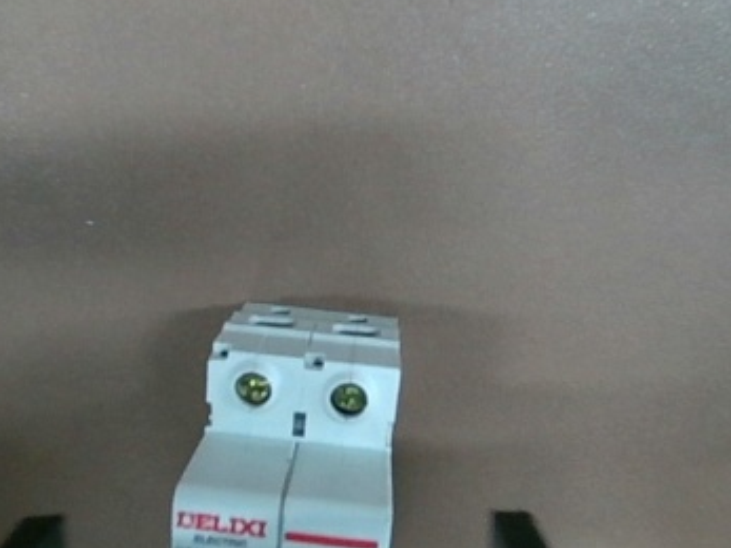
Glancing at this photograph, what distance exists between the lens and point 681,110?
7.06 inches

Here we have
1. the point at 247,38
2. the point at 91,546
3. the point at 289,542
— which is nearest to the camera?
the point at 289,542

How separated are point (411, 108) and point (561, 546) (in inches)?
4.41

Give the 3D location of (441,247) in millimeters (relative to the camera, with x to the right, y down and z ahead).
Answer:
(17, -6, 188)

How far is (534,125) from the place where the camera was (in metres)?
0.181

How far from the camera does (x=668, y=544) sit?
0.202 metres

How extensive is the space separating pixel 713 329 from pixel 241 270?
4.31 inches

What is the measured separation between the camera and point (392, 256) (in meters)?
0.189

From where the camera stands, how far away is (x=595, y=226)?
186mm

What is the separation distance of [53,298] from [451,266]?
95mm

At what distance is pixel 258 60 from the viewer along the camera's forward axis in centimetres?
18.0

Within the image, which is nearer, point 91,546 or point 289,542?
point 289,542

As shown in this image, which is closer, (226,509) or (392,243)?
(226,509)

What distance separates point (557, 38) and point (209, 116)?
79 millimetres

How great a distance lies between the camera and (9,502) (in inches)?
8.11

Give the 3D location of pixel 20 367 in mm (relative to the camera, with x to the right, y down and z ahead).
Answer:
(-85, 23, 198)

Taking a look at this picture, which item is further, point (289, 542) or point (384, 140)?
point (384, 140)

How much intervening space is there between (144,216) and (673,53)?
12.4 cm

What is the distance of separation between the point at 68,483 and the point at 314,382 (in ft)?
0.290

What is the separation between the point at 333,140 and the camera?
183 millimetres

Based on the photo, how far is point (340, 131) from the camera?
0.183 meters

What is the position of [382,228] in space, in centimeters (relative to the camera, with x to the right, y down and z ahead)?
(0.4, -1.1, 18.7)

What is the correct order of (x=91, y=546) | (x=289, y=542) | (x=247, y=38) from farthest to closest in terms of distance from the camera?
(x=91, y=546) > (x=247, y=38) > (x=289, y=542)
